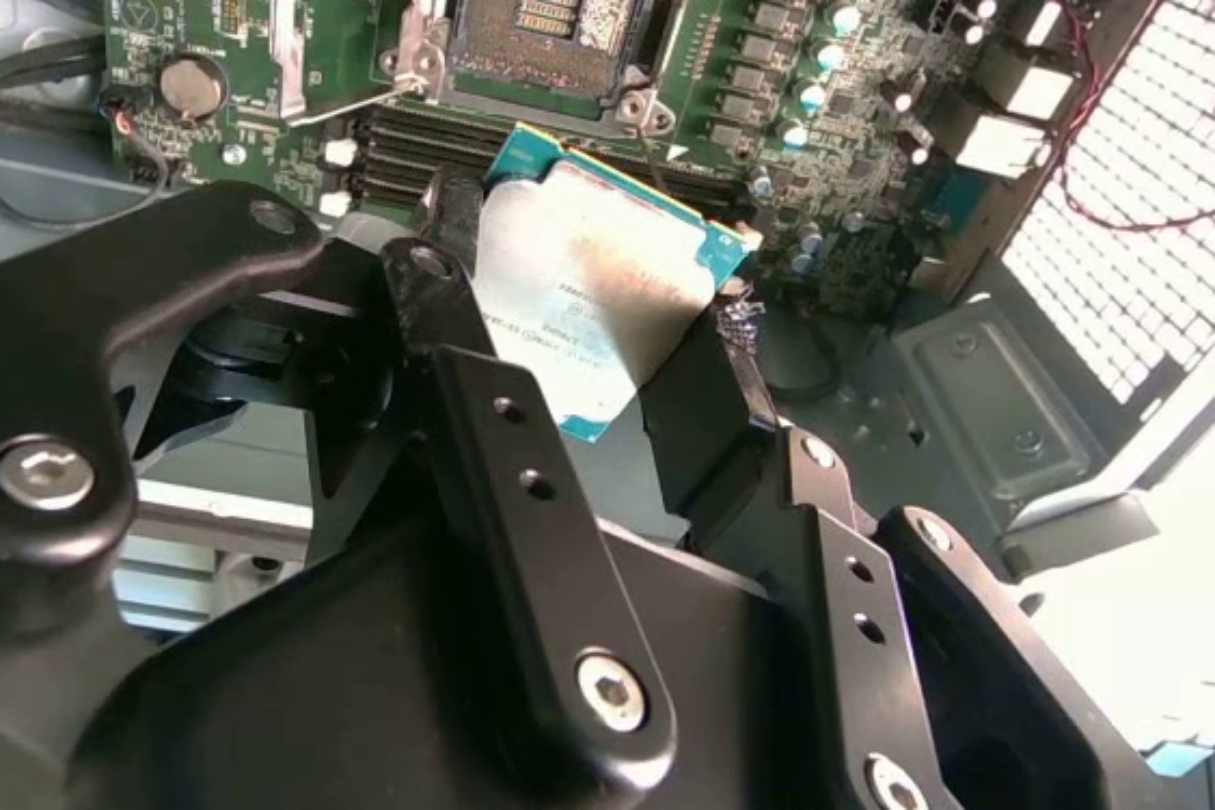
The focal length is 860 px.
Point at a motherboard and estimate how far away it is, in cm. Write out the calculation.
Position in the image: (732, 3)
Opposite edges: (111, 64), (974, 64)
Span in the image = 974 - 111 = 863 px
Physical span ≈ 29.0 cm
Distance from the camera = focal length · physical span / span in the image = 860 · 29.0 / 863 = 28.9 cm
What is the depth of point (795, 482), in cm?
10.8
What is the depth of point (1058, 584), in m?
0.211
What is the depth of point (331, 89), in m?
0.294
